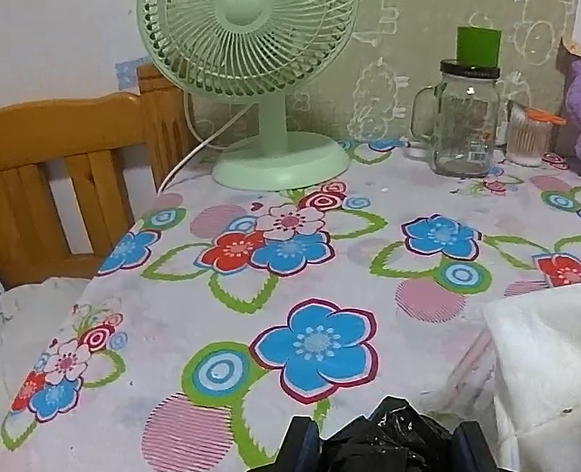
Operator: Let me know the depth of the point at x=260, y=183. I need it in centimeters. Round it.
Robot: 52
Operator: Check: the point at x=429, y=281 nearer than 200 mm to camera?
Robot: no
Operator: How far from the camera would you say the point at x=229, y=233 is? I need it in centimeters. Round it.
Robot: 44
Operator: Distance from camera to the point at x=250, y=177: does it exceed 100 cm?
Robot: no
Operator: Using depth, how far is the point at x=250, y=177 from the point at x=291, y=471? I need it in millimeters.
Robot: 456
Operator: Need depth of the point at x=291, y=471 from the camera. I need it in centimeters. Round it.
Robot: 9
